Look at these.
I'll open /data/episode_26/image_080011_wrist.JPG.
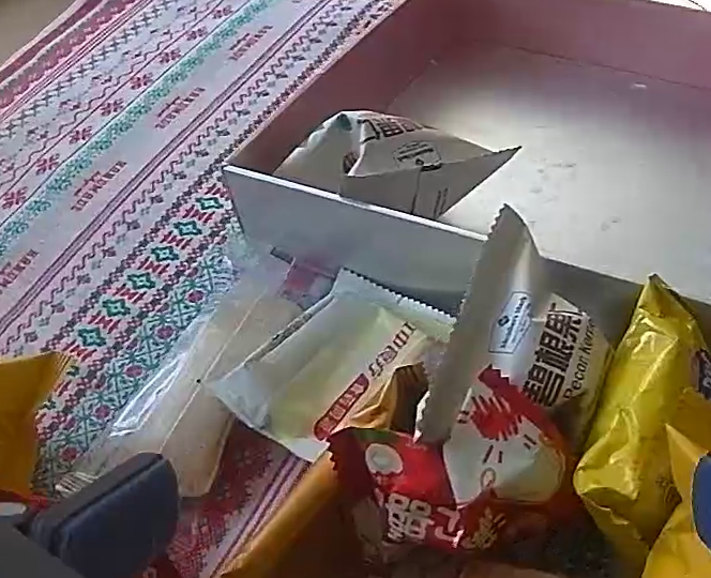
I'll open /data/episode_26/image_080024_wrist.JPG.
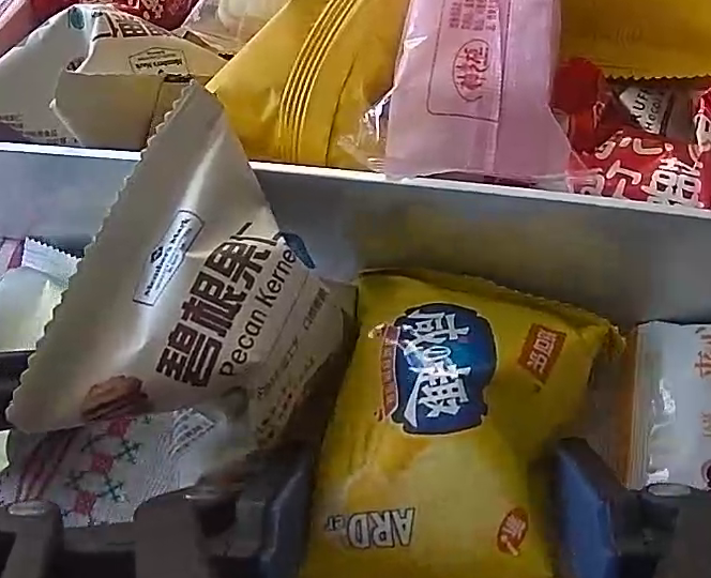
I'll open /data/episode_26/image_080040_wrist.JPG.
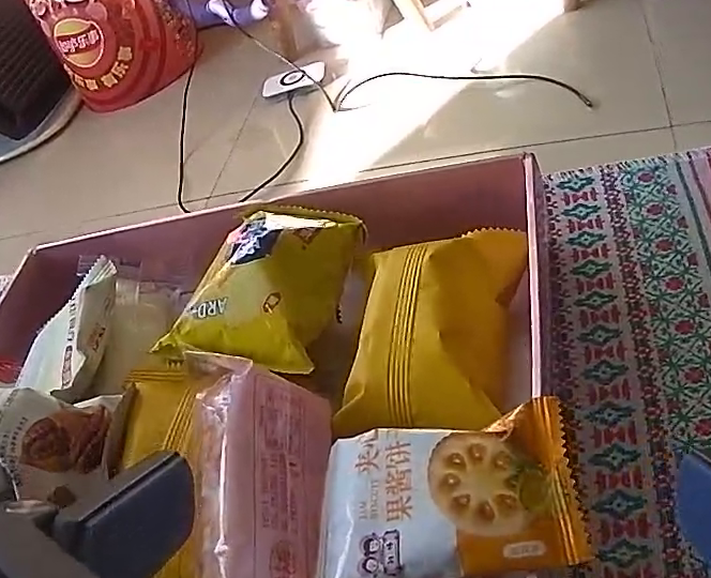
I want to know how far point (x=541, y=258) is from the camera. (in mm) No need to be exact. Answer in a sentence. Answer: The depth is 265 mm.
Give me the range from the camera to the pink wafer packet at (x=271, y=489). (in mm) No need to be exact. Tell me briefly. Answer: About 216 mm from the camera.
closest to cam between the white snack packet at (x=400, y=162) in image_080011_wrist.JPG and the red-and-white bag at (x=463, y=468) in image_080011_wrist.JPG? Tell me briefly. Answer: Looks like the red-and-white bag.
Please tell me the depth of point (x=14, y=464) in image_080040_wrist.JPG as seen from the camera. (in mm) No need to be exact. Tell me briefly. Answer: Roughly 222 mm from the viewpoint.
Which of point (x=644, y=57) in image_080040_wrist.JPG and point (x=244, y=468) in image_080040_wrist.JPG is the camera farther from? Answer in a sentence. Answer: That would be point (x=644, y=57) in image_080040_wrist.JPG.
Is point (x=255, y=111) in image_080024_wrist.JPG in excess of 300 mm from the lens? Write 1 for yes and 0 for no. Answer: 0
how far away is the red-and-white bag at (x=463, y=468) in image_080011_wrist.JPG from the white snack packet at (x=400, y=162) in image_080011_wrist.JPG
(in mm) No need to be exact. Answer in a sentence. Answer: That's roughly 133 mm.
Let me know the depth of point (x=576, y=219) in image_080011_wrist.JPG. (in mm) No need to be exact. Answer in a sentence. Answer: The camera is 322 mm from point (x=576, y=219) in image_080011_wrist.JPG.
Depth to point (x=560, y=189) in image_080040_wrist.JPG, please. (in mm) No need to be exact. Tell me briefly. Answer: Close to 345 mm.
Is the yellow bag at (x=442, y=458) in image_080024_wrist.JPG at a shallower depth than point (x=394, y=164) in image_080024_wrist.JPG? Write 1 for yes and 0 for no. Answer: 1
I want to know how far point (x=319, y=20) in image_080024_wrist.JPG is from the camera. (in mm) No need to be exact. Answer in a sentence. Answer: The depth is 196 mm.
